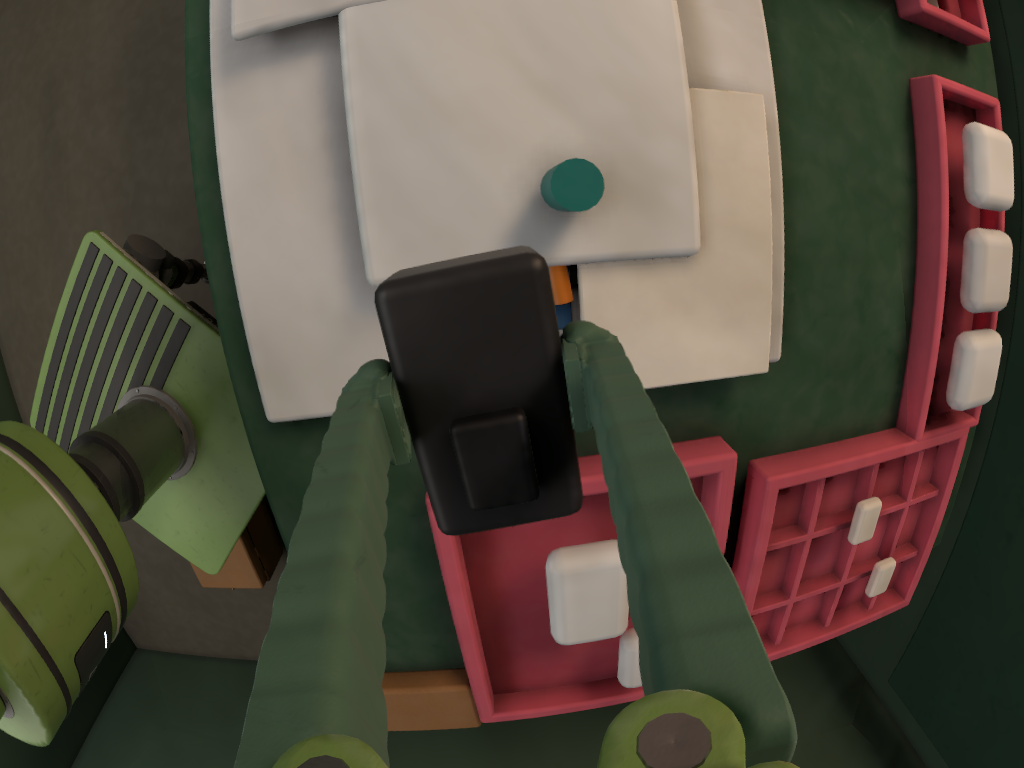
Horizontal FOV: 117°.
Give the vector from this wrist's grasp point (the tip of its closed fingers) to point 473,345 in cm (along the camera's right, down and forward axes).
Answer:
(-0.3, -1.6, -2.6)

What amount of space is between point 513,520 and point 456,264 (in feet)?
0.404

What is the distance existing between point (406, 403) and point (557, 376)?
6.6cm

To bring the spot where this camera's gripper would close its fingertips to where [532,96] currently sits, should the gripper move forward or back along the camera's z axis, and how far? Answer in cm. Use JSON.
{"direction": "forward", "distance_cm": 20.6}

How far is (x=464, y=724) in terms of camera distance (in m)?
0.760

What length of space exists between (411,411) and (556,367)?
66mm

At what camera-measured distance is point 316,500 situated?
127mm

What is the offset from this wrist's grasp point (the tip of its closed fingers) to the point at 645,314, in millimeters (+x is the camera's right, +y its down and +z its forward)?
(160, -77, 303)

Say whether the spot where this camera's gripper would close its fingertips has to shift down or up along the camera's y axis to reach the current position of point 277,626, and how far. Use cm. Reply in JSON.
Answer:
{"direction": "down", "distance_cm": 4.7}

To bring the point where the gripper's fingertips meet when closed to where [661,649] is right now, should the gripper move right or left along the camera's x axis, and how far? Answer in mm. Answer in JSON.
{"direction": "right", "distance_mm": 36}

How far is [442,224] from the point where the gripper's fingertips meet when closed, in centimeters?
29.5

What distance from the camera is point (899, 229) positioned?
570 mm

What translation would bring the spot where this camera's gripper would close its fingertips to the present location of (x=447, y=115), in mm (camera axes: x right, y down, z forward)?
(-49, -262, 206)

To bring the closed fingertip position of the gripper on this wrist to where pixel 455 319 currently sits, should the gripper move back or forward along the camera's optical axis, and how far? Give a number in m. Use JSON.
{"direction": "back", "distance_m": 0.030}

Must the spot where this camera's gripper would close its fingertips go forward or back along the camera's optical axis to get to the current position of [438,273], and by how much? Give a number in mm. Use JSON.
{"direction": "back", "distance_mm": 33}

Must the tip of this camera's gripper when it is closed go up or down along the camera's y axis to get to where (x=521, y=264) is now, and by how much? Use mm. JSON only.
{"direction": "up", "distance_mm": 48}

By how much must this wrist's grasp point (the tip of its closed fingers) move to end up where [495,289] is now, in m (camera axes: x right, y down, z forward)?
(0.007, -0.038, -0.033)

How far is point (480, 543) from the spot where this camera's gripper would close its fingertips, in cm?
48.5

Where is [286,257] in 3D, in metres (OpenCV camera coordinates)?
(-0.251, -0.141, 0.510)

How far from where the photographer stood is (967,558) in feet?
2.529
